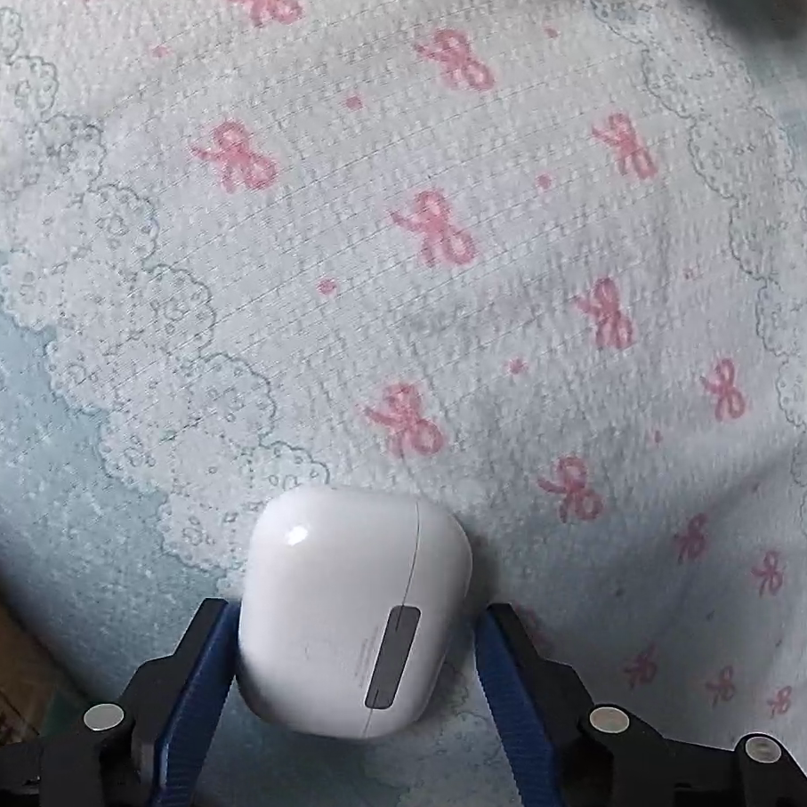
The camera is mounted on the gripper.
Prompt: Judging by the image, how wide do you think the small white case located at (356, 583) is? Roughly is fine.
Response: About 4 centimeters

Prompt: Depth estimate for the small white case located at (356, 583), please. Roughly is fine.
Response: About 10 centimeters

